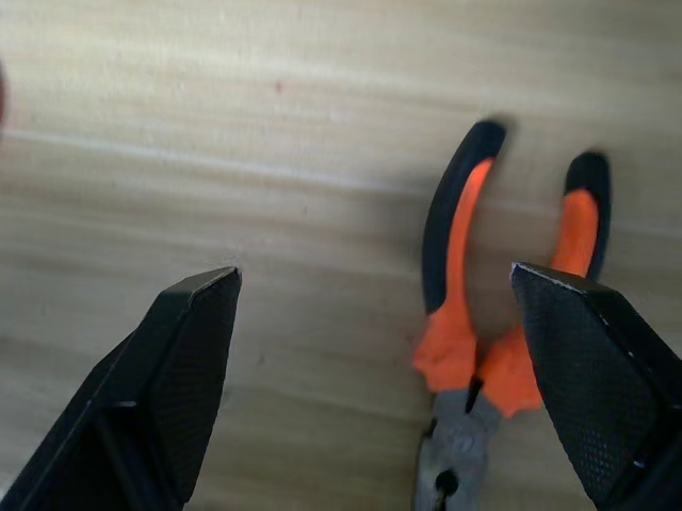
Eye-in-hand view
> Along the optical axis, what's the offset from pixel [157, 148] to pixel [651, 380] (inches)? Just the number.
-4.1
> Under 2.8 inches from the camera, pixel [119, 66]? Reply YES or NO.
NO
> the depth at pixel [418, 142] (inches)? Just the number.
6.1
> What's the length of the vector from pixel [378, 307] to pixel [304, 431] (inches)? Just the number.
2.2
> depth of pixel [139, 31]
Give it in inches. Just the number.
6.6
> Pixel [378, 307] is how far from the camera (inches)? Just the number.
6.1
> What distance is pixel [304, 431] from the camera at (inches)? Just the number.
6.2
